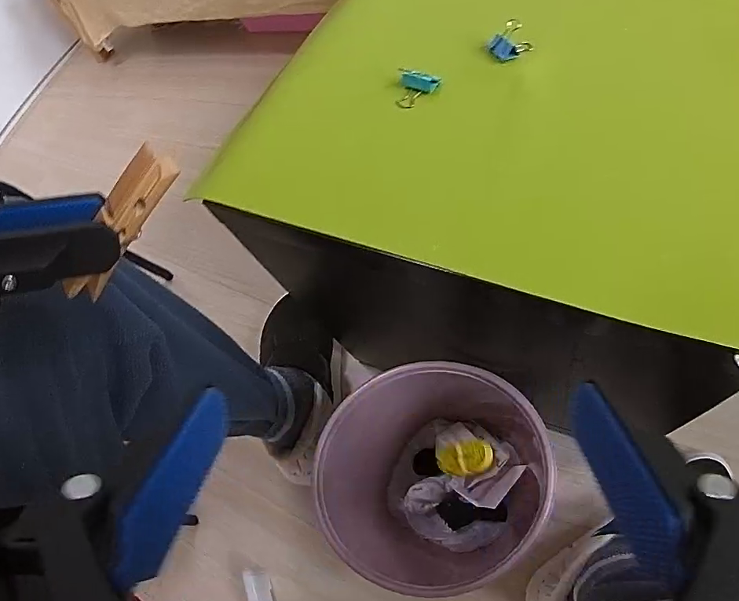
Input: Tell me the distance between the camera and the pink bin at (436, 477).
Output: 0.539 m.
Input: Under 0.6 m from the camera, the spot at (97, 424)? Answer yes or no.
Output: Yes.
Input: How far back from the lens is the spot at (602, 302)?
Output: 0.228 m.
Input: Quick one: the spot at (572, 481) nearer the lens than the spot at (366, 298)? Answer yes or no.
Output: No.
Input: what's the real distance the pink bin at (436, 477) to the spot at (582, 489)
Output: 0.183 m.
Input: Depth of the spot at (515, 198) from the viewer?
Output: 0.268 m.
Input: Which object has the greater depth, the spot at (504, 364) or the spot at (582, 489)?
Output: The spot at (582, 489).
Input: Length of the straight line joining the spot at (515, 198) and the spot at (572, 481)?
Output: 0.418 m.
